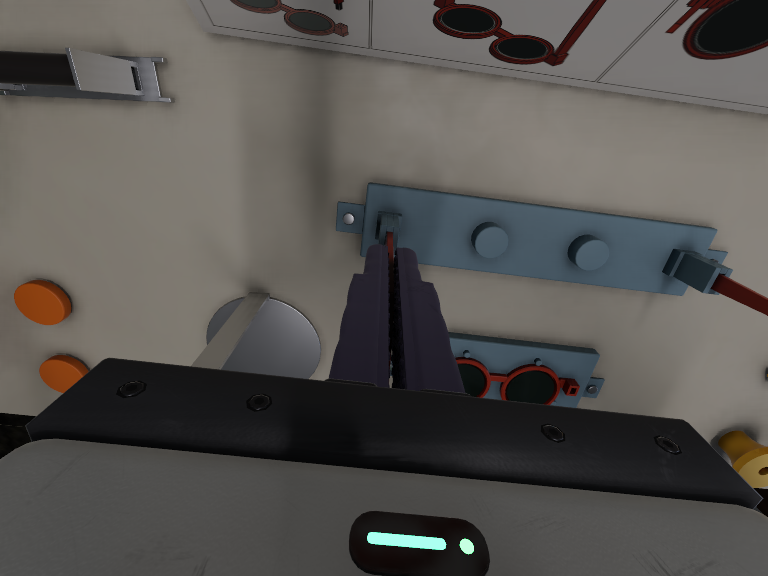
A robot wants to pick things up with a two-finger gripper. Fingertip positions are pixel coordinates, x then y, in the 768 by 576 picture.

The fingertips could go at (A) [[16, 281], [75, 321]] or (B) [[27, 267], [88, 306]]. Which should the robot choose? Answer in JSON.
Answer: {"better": "A", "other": "slips"}

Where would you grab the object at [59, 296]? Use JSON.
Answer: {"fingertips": [[18, 270], [74, 327]]}

